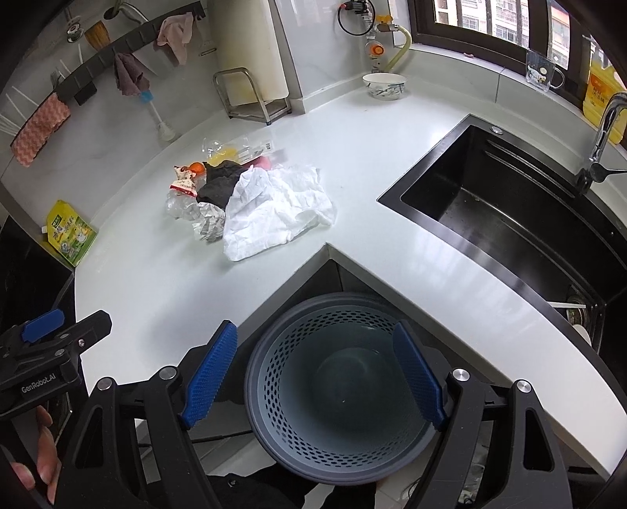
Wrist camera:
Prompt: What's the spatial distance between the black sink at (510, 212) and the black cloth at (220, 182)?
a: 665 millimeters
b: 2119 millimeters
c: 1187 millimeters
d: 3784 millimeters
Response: a

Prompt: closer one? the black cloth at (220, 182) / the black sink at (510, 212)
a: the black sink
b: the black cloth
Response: b

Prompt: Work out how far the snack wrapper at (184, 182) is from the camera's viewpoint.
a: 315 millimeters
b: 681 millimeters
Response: a

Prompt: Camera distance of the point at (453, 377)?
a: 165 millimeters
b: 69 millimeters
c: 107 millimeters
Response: b

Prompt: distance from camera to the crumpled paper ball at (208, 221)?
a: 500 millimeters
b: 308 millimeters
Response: b

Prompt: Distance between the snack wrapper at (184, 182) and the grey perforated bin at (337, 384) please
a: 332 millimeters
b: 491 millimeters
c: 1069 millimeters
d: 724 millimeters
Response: b

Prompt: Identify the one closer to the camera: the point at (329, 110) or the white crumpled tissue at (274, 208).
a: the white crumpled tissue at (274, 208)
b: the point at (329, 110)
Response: a

